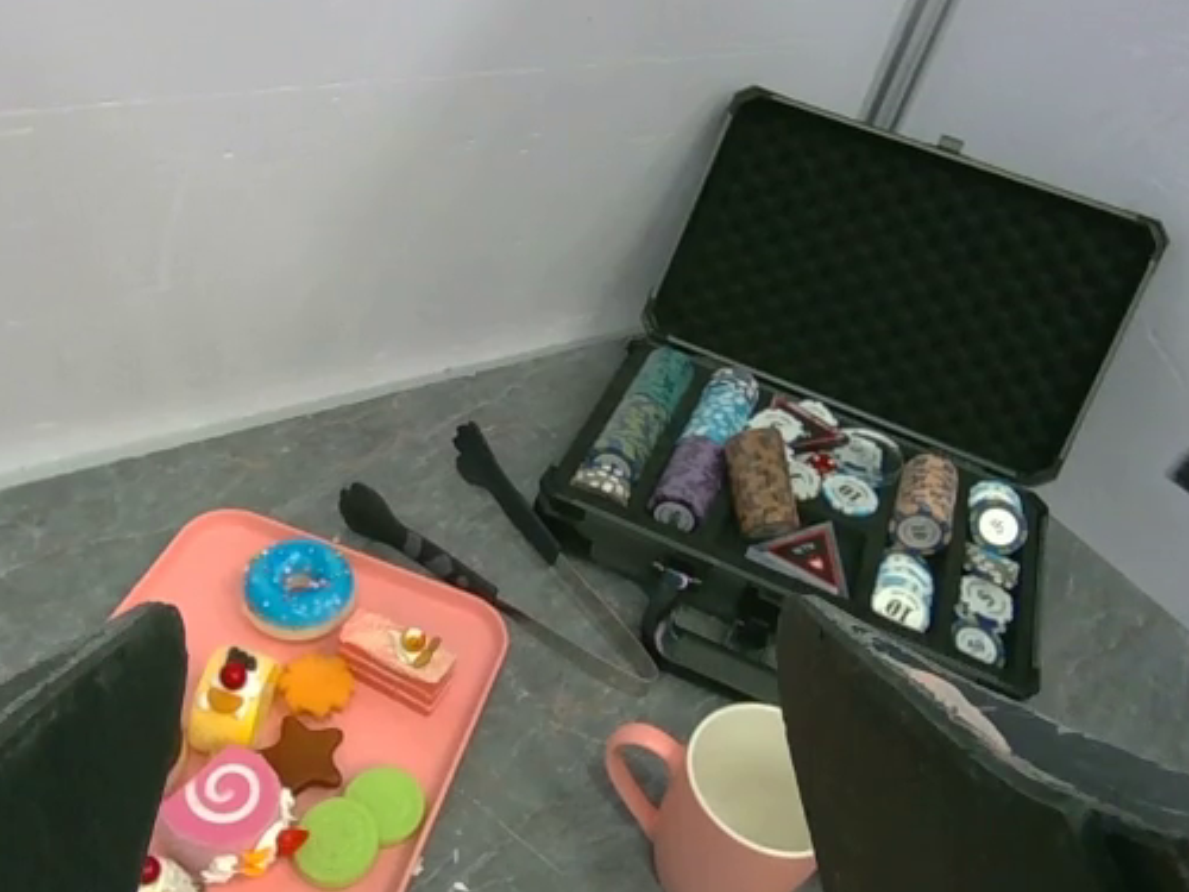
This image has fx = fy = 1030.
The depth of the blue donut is 624 millimeters.
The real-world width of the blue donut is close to 63 millimeters.
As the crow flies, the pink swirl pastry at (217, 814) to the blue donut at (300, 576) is 164 millimeters.
